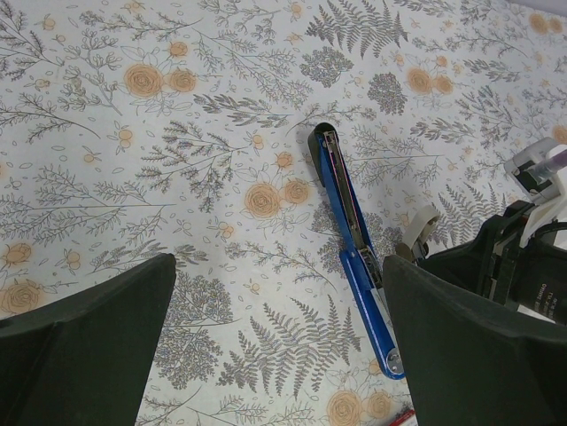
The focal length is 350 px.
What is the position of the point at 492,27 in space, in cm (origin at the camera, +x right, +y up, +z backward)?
(32.8, 30.1, -54.0)

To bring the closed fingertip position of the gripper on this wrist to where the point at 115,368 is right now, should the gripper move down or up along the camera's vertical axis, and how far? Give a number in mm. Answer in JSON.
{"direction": "down", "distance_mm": 25}

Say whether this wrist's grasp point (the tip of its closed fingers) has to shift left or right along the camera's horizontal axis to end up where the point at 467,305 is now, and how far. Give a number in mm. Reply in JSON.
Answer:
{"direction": "right", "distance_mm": 51}

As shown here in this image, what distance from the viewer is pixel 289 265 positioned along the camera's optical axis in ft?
1.22

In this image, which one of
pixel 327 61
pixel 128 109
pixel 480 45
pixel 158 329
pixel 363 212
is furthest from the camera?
pixel 480 45

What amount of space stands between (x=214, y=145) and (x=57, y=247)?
0.18 metres

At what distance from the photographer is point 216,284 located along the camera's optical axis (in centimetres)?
34.8

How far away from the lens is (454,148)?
469mm

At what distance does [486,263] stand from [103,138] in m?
0.38

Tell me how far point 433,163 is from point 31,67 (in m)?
0.47

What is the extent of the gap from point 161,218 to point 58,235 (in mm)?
92

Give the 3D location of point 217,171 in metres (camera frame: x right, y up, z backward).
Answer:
(-0.073, 0.049, -0.371)

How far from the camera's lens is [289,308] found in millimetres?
363

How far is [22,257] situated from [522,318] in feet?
1.21

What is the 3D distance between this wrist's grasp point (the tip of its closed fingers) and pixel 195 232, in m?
0.22

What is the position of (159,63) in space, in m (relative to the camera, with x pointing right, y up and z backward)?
(-0.140, 0.170, -0.377)

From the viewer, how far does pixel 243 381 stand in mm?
337

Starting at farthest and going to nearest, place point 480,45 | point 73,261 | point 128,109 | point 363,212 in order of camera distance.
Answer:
1. point 480,45
2. point 363,212
3. point 128,109
4. point 73,261

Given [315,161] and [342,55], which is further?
[342,55]

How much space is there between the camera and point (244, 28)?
1.363 ft

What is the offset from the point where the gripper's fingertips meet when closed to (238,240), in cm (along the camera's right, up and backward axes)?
(-4.5, -0.6, -21.4)

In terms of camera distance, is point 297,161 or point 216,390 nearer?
point 216,390

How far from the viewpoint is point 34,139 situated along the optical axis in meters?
0.33

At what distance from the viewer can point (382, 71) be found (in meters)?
0.46

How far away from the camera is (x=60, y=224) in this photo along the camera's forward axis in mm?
320

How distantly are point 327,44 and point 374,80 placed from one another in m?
0.08

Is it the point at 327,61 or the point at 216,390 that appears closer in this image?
the point at 216,390
